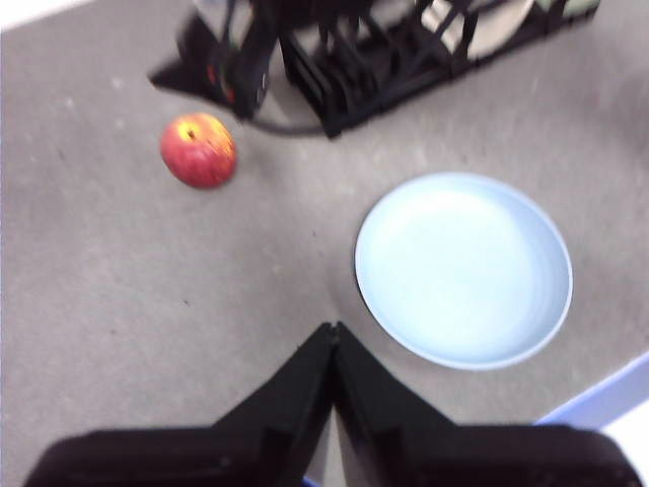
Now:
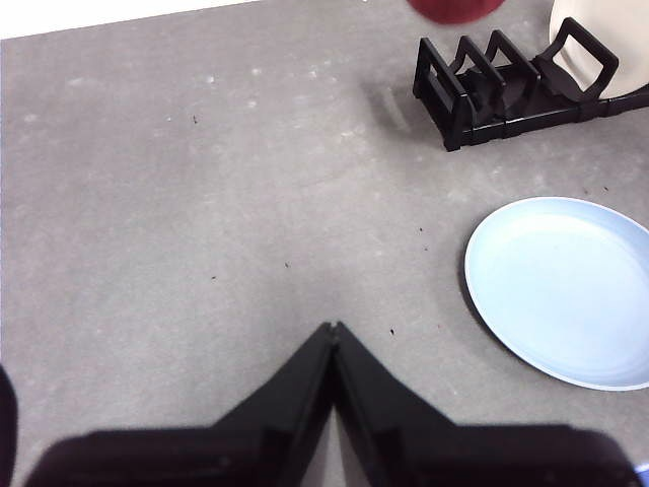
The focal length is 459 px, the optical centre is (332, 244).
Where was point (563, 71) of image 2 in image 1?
[430, 30]
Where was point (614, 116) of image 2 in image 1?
[486, 68]
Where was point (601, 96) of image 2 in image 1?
[469, 52]
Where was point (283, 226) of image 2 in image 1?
[176, 260]
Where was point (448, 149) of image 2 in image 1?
[330, 138]
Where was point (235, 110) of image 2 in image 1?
[103, 134]
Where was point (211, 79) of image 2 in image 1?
[71, 102]
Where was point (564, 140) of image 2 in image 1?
[440, 106]
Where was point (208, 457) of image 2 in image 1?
on the gripper
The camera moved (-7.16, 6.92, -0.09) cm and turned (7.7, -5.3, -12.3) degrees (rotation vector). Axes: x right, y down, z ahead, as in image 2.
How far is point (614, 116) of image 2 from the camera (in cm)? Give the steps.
Same point in image 1: (486, 68)
Lens distortion: small
With the camera's turn undone = (486, 68) rotated by (-7.7, 5.3, 12.3) degrees = (556, 171)
Shift in x = 556 - 614 = -58 px
Pixels from centre = 556 - 332 = 224 px
Depth = (focal length * move right - pixels from centre * move ahead) / shift = (459 * (-7.16) - 224 * (-0.09)) / (-58) = (-3286.44 - (-20.16)) / (-58) = -3266.28 / (-58) = 56.3 cm
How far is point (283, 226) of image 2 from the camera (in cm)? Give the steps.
Same point in image 1: (176, 260)
Lens distortion: small
With the camera's turn undone = (176, 260) rotated by (-7.7, 5.3, 12.3) degrees = (214, 292)
Shift in x = 214 - 283 = -69 px
Pixels from centre = 214 - 332 = -118 px
Depth = (focal length * move right - pixels from centre * move ahead) / shift = (459 * (-7.16) - (-118) * (-0.09)) / (-69) = (-3286.44 - 10.62) / (-69) = -3297.06 / (-69) = 47.8 cm
